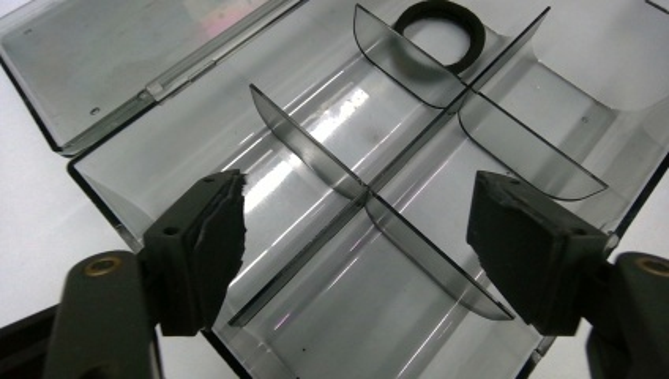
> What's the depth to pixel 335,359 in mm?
Approx. 117 mm
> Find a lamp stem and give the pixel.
Can't see any lamp stem
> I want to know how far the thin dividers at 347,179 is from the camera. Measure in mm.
Approx. 120 mm
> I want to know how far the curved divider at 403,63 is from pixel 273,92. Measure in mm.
Approx. 59 mm
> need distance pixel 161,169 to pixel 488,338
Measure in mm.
Approx. 141 mm
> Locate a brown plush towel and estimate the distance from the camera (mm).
Not in view
